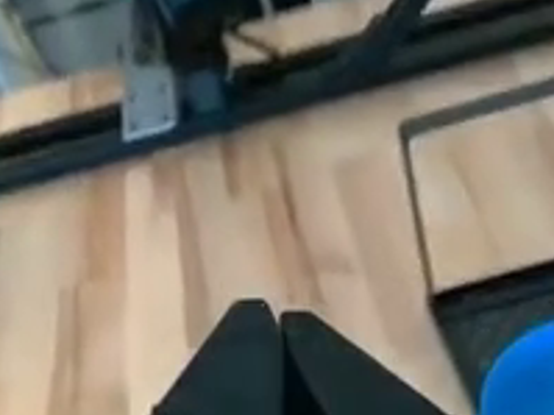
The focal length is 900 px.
I'd like to know which is nearer the camera: the spot at (368, 221) or the spot at (9, 193).
the spot at (368, 221)

How far is the spot at (26, 226) from where the picture was taken? I need it in mm.
775 millimeters

Please determine how far apart the spot at (199, 215) and the spot at (26, 226) are. I need it in mm.
161 millimeters

How far is the spot at (210, 79) from me, looking through this camera? I need it in mm.
803 millimeters

How far off is the spot at (199, 215) from whoever took this picture? I need it in mm.
734 millimeters

